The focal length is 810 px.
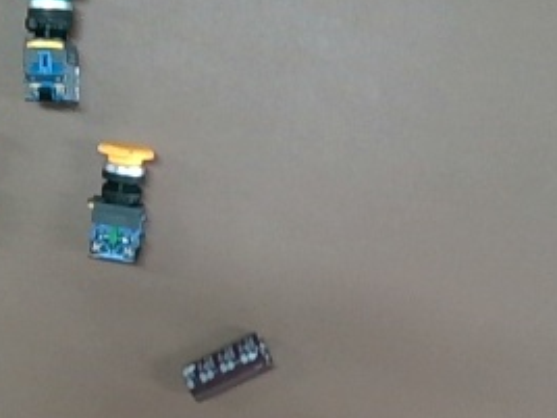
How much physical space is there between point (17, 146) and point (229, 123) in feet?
0.497

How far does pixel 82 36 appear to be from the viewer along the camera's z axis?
569 millimetres

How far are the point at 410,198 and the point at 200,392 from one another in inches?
8.05

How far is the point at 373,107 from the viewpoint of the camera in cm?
57.7

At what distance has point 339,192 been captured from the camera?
58.2cm

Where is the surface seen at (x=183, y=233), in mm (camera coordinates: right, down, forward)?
(-69, 19, 583)

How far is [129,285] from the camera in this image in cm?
58.5

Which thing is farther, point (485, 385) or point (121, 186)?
point (485, 385)

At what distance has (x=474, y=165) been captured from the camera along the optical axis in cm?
58.2

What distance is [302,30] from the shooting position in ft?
1.876

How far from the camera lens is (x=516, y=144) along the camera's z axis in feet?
1.907

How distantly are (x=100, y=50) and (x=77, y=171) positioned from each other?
84mm

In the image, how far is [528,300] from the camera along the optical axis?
59.2 centimetres

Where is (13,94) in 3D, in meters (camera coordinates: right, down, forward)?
(-0.186, -0.079, 0.572)

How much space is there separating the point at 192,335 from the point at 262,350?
0.056 m

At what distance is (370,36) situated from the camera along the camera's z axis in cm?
57.3

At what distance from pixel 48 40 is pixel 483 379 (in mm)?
389

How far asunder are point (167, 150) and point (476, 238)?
230 millimetres

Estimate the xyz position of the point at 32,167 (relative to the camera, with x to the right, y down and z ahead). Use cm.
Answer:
(-17.6, -2.9, 57.7)
